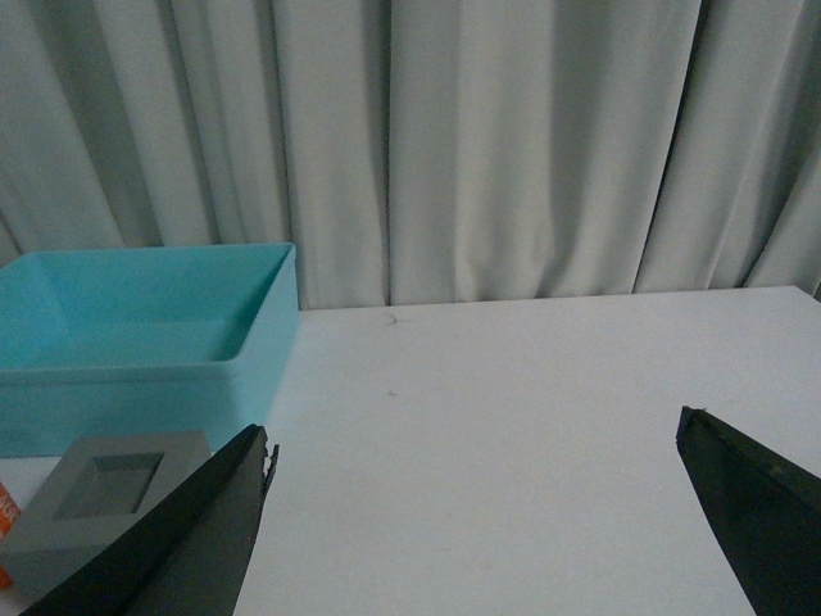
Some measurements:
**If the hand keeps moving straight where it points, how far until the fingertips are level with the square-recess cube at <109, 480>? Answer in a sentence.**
Measured along the approach axis, the fingertips are short of the square-recess cube at <109, 480> by 17.0 centimetres.

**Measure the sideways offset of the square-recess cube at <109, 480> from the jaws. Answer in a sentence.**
Taken left-right from the claw, the square-recess cube at <109, 480> is located 21.7 centimetres left.

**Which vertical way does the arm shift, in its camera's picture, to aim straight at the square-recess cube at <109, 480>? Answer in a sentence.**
In the camera picture, the jaws need to travel toward the square-recess cube at <109, 480> by going down.

